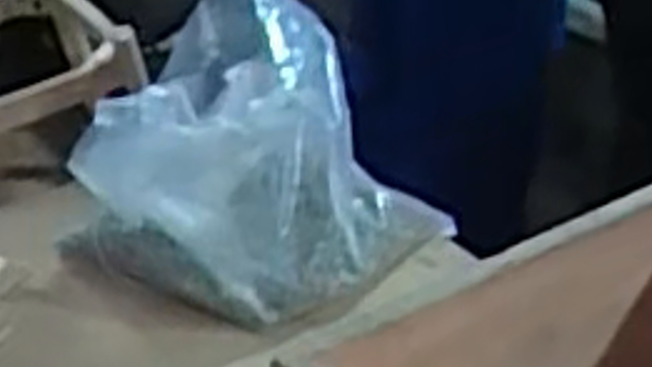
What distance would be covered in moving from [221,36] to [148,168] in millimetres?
124

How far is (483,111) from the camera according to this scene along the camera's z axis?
1.754 metres

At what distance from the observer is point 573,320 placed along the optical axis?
0.660 m

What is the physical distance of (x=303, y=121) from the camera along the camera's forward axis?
98.7 cm

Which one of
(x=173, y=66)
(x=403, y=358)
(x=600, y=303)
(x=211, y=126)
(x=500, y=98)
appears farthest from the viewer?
(x=500, y=98)

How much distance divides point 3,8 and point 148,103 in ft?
4.479

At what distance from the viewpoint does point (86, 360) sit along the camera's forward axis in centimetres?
96.7

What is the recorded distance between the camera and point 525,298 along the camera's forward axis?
24.97 inches

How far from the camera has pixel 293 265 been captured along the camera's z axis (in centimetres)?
100.5

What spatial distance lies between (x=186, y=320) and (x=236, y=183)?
0.358 feet

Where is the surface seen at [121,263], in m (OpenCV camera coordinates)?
(-0.146, 0.057, 1.056)

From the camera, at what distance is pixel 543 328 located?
64.9cm

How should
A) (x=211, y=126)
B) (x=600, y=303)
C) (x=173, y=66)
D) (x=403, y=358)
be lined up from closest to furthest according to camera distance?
1. (x=403, y=358)
2. (x=600, y=303)
3. (x=211, y=126)
4. (x=173, y=66)

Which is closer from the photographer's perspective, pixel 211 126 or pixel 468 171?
pixel 211 126

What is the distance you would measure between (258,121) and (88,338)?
184 mm

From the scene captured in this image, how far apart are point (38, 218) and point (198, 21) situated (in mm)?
201

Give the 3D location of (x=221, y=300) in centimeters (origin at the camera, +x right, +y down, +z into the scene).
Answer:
(-7.1, 7.9, 100.6)

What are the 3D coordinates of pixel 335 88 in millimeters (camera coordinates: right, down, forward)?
(7, -67, 1055)

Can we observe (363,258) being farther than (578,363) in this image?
Yes

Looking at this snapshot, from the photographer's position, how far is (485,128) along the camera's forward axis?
1747 millimetres

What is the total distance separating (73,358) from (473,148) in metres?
0.882

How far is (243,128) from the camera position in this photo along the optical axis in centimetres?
96.6
